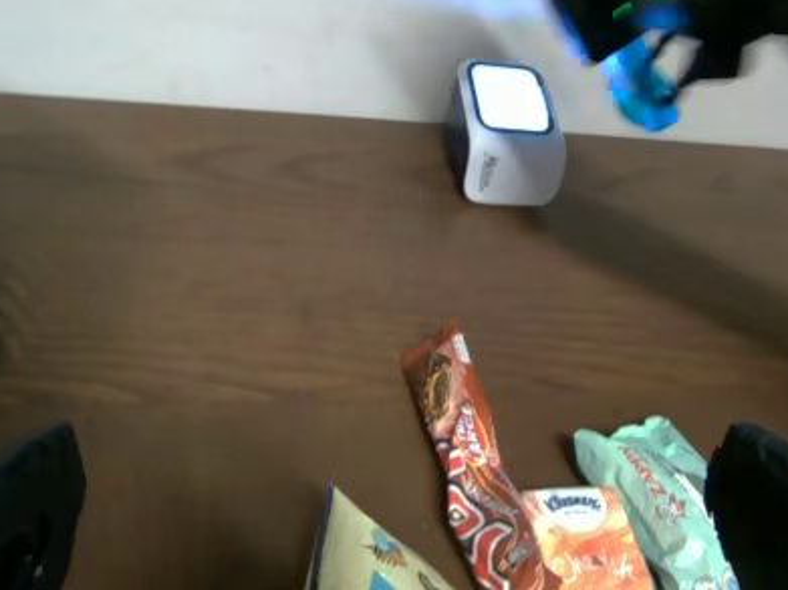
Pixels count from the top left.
Which horizontal and vertical shift centers the end effector on the red snack pack at pixel (492,528)?
a. right: 0.048 m, up: 0.189 m b. left: 0.048 m, up: 0.189 m c. right: 0.048 m, down: 0.189 m d. left: 0.048 m, down: 0.189 m

c

Which horizontal and vertical shift centers the end effector on the teal package?
a. left: 0.130 m, down: 0.187 m b. left: 0.130 m, up: 0.187 m c. right: 0.130 m, up: 0.187 m d. right: 0.130 m, down: 0.187 m

d

How far should the end effector advance along its axis to be level with the teal package?
a. 0.183 m b. 0.110 m c. 0.304 m

a

